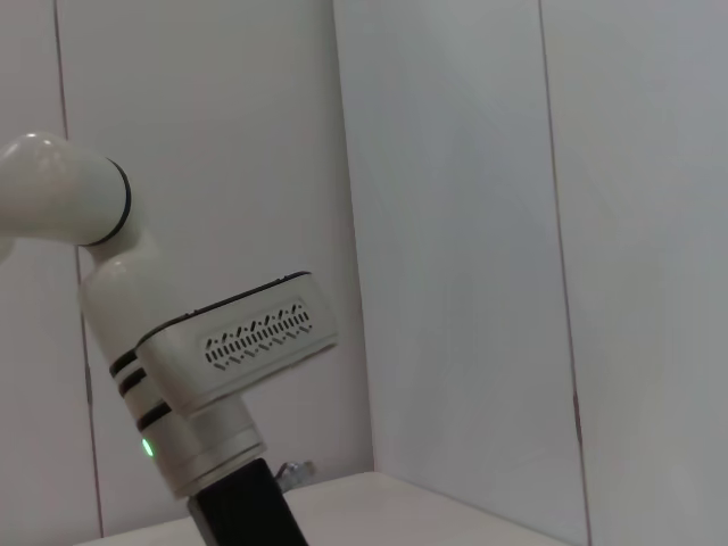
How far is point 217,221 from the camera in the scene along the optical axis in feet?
3.051

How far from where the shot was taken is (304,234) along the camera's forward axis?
99.3cm

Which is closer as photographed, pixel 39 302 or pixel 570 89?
pixel 570 89

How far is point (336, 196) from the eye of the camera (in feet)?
3.349

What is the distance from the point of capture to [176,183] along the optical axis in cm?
90.4

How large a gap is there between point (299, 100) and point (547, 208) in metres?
0.466

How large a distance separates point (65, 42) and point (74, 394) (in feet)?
1.380

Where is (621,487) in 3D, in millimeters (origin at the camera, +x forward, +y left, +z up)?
(620, -223, -189)

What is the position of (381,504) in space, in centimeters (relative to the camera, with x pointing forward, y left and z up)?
(87.0, -1.2, -28.8)

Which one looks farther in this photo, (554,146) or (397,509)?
(397,509)

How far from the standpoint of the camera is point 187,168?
2.986 feet

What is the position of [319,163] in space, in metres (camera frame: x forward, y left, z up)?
(1.010, 0.077, 0.164)

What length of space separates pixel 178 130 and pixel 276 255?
211mm

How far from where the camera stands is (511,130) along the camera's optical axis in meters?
0.706

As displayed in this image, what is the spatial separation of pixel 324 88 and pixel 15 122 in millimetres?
416

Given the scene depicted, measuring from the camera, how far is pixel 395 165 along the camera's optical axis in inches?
35.66

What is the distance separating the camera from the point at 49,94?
0.823m

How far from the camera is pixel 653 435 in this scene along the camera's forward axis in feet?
1.921

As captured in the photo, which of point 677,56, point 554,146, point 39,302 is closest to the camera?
point 677,56

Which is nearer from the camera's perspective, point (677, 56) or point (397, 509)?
point (677, 56)

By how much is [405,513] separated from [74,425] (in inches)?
16.17

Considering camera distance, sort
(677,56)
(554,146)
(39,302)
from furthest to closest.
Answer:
(39,302)
(554,146)
(677,56)

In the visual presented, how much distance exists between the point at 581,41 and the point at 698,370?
0.299 m
